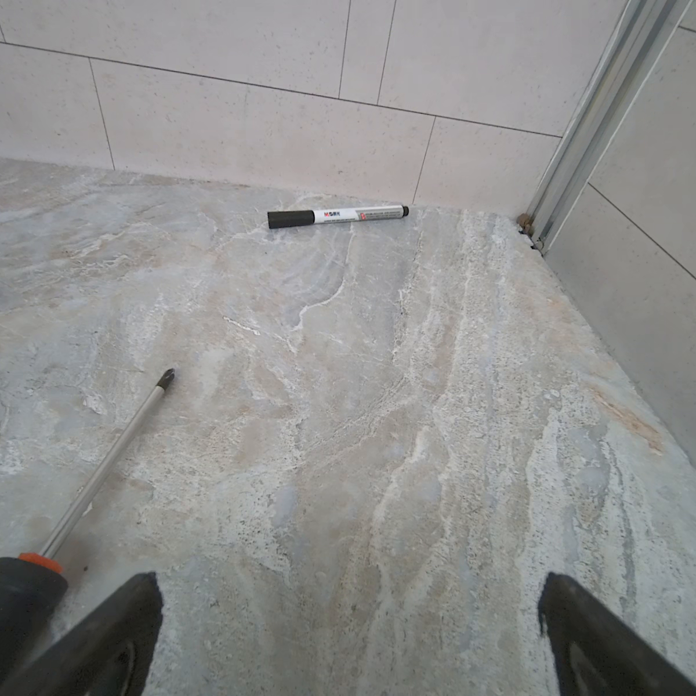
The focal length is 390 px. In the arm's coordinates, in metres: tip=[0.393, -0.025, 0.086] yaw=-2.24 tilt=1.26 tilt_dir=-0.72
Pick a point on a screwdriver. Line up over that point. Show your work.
Screwdriver: pixel (99, 476)
Where the gripper would land: (315, 664)
Error right in the picture ≈ -0.107 m
Error up in the picture ≈ 0.067 m
Picture right, in the arm's axes = (cos(yaw), sin(yaw)) = (cos(-2.24), sin(-2.24)) = (-0.620, -0.784)
Picture up, in the arm's axes = (-sin(yaw), cos(yaw)) = (0.784, -0.620)
Move = error right · picture right + error up · picture up = -0.107 · (-0.620, -0.784) + 0.067 · (0.784, -0.620) = (0.119, 0.042) m
Goal = tip + move = (0.393, -0.025) + (0.119, 0.042) = (0.512, 0.017) m
Length of the move = √(0.119² + 0.042²) = 0.126 m
Already lined up (within 0.02 m)? 0.126 ≥ 0.02, so no
